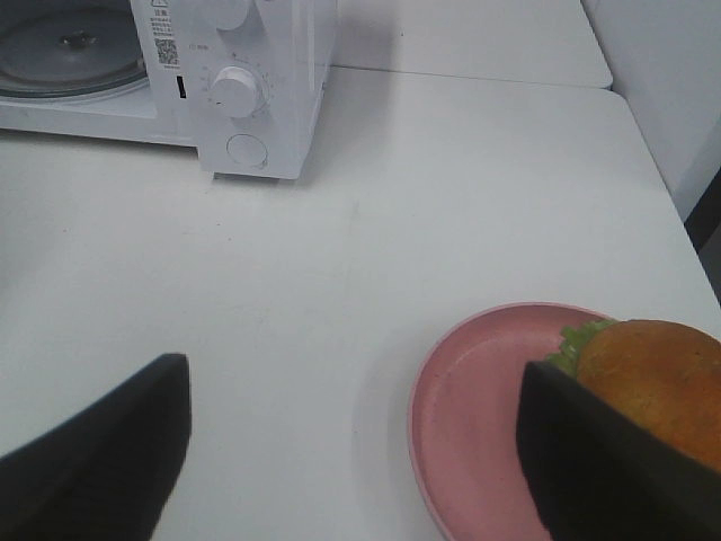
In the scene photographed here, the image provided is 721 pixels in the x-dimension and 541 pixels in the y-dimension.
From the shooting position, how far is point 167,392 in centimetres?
10.1

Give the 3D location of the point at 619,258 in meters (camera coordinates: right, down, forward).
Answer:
(0.219, 0.007, 0.482)

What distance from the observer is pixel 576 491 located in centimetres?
9.8

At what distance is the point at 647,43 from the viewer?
0.621 metres

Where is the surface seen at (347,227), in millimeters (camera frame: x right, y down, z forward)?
(-12, -21, 499)

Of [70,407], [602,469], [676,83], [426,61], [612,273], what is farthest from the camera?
[426,61]

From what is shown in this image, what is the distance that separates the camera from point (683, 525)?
0.070 metres

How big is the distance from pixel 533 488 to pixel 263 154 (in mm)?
426

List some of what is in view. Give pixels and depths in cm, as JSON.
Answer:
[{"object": "burger", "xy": [659, 384], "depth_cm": 28.8}, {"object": "pink plate", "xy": [484, 418], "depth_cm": 37.4}]

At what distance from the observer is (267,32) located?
0.418 m

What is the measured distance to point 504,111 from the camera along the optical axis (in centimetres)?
62.9

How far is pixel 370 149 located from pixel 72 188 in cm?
28.3

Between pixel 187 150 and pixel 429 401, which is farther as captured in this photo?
pixel 187 150

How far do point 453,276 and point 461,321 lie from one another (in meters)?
0.070

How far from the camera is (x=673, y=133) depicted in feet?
1.823

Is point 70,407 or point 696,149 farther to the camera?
point 696,149

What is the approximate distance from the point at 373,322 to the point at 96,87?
0.350 m

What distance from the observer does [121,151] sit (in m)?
0.559
